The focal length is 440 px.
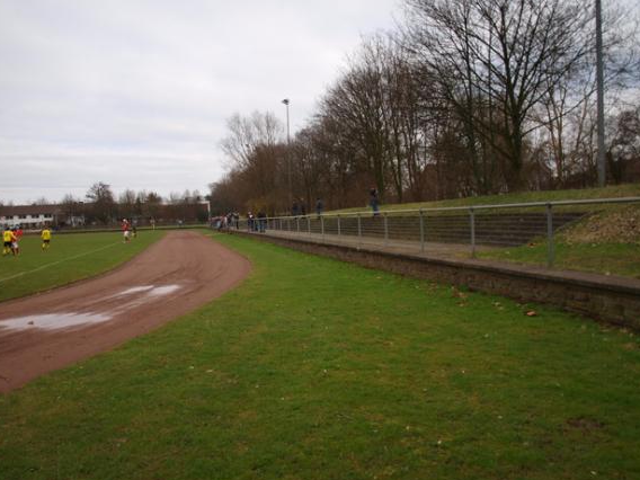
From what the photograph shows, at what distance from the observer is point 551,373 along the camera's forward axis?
14.0 feet

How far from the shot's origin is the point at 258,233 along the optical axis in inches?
1404

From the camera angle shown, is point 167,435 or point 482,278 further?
point 482,278

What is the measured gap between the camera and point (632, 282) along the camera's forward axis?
5.63 m

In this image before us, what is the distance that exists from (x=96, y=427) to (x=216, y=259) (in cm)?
1657

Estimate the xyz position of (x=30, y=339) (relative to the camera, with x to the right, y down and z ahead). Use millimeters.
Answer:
(-4757, 1643, 7286)

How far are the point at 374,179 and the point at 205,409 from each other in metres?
38.2

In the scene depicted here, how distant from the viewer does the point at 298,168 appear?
5973 cm

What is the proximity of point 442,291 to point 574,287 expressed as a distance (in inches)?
113

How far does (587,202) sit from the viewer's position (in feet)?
21.7

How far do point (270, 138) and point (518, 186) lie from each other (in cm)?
4508

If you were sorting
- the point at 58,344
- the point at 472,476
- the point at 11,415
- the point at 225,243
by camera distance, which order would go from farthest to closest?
1. the point at 225,243
2. the point at 58,344
3. the point at 11,415
4. the point at 472,476

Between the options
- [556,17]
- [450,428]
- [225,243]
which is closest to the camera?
[450,428]

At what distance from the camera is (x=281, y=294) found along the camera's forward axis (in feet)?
32.0

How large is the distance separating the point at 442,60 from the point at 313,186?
128 ft

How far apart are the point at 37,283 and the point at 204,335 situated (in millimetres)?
10550

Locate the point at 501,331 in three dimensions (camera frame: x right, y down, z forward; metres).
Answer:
(2.40, 1.21, 5.78)

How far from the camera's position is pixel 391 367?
4.74m

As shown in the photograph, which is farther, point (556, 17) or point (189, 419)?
point (556, 17)

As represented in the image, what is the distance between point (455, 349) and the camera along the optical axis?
5.19m

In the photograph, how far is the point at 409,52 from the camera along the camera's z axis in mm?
21286

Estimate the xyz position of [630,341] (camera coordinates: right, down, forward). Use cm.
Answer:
(355, 117, 500)

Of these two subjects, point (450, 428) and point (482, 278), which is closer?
point (450, 428)
